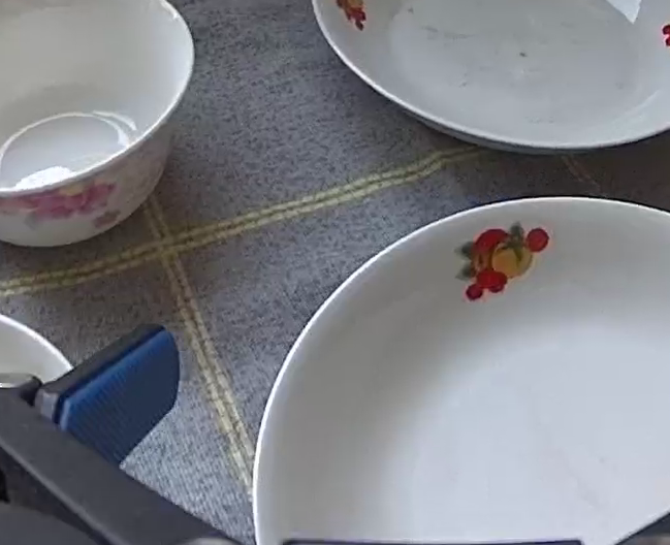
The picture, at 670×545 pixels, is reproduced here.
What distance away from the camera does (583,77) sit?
1.021 feet

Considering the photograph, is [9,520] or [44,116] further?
[44,116]

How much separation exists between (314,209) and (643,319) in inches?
4.79

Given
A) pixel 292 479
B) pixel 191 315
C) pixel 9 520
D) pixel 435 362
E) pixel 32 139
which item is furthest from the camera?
pixel 32 139

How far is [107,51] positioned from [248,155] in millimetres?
69

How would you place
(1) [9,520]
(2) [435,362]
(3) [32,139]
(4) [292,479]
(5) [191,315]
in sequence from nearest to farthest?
(1) [9,520] → (4) [292,479] → (2) [435,362] → (5) [191,315] → (3) [32,139]

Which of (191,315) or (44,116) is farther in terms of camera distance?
(44,116)

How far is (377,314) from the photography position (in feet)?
0.728

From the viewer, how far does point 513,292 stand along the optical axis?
0.241m

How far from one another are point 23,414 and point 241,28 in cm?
26.8

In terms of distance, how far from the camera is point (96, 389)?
11.3 cm

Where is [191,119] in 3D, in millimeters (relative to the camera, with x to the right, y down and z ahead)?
(-59, -61, 306)

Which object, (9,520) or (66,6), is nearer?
(9,520)

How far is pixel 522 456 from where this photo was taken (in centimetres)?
21.6

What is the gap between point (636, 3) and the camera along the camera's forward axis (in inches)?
13.09

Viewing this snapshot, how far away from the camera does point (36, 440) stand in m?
0.088

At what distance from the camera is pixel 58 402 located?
0.105m

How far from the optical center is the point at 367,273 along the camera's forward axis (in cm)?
22.1

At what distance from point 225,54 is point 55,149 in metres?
0.089

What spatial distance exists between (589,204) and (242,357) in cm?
12.1

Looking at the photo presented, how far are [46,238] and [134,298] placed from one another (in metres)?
0.036

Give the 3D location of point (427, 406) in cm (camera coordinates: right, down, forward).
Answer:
(2.7, 4.0, 22.4)

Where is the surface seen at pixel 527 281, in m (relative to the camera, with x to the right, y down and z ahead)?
(0.061, 0.003, 0.241)
